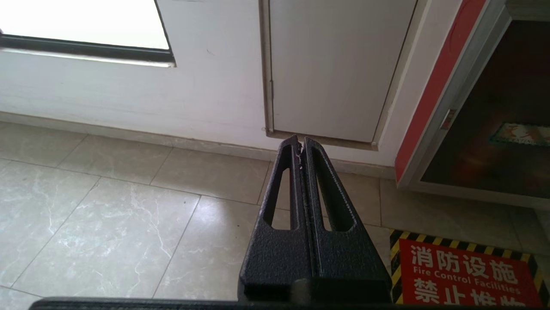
camera-to-spot at (202, 60) distance: 119.8 centimetres
the spot at (202, 60) to the spot at (340, 85) straight line: 60.1 centimetres
nearest to cam (the spot at (222, 178)|the spot at (530, 106)): the spot at (530, 106)
depth offset the spot at (132, 122) relative to the spot at (340, 85): 37.9 centimetres
depth of the spot at (470, 41): 77.4 centimetres
direct distance the spot at (222, 178)–the spot at (442, 288): 109.8 centimetres
